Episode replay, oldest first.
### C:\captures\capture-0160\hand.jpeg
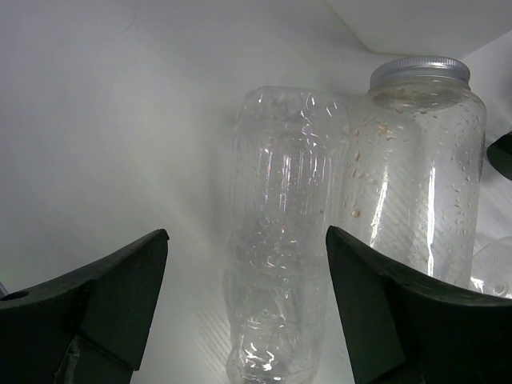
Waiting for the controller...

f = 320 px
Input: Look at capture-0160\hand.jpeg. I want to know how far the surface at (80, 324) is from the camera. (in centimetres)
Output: roughly 7.7 cm
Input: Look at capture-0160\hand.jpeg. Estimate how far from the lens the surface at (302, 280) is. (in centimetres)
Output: roughly 22.0 cm
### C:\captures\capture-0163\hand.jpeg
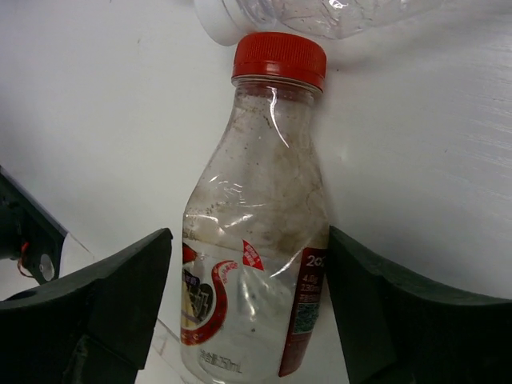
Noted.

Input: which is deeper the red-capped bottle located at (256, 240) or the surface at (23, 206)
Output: the surface at (23, 206)
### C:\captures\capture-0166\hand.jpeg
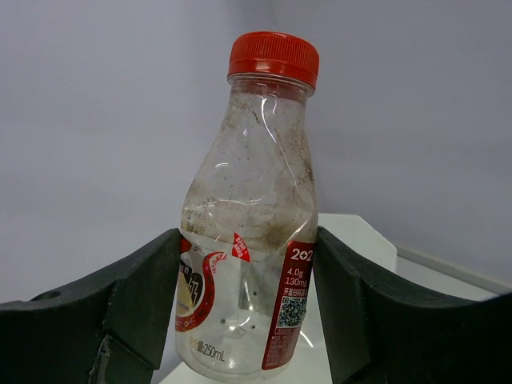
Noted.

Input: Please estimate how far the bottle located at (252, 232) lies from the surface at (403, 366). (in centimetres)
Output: roughly 7.1 cm
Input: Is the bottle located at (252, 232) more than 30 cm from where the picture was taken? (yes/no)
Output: no
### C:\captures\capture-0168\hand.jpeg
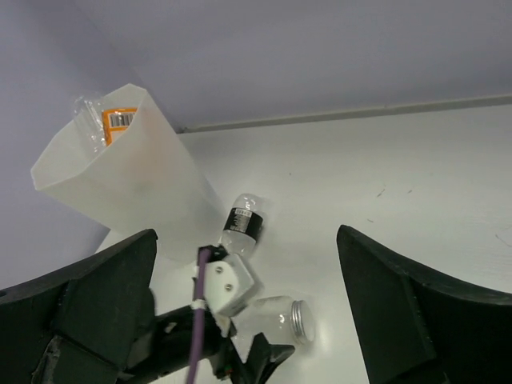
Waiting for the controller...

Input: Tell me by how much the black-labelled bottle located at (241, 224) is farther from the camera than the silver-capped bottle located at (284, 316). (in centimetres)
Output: roughly 8.2 cm
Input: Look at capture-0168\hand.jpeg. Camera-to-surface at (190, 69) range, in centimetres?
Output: roughly 77.3 cm
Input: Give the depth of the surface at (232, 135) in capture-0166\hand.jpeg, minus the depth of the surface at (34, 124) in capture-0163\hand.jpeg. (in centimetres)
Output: -21.1 cm
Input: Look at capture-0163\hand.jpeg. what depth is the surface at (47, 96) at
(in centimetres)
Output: roughly 32.2 cm
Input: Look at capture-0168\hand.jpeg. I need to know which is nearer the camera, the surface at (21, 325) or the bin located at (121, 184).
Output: the surface at (21, 325)
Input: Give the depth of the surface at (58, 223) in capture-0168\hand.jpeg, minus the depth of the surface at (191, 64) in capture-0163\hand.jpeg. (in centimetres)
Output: 53.0 cm
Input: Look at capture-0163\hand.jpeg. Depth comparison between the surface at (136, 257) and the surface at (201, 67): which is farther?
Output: the surface at (201, 67)
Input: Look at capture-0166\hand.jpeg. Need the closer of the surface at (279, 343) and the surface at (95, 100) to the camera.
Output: the surface at (279, 343)
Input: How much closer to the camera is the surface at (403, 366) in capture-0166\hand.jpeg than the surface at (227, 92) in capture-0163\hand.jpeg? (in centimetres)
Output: 12.3 cm
